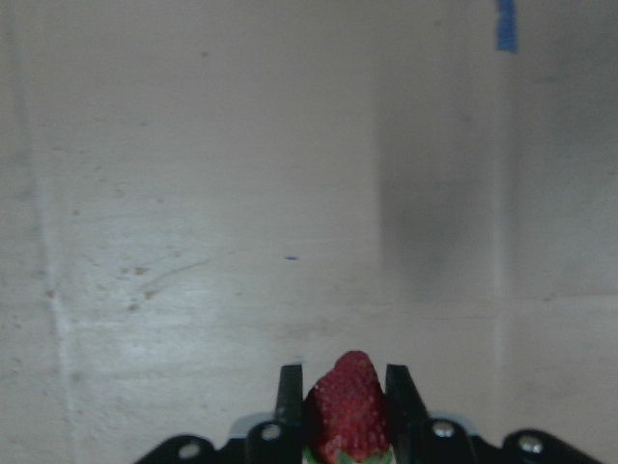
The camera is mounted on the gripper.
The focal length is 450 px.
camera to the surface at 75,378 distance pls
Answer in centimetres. 25.4 centimetres
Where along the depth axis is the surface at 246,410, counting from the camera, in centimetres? 25.6 centimetres
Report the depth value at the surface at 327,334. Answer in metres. 0.250 metres
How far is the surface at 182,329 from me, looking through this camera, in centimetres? 25.0 centimetres
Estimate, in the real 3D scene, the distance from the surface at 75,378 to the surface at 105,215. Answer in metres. 0.096 metres
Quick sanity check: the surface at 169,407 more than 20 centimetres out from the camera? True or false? true
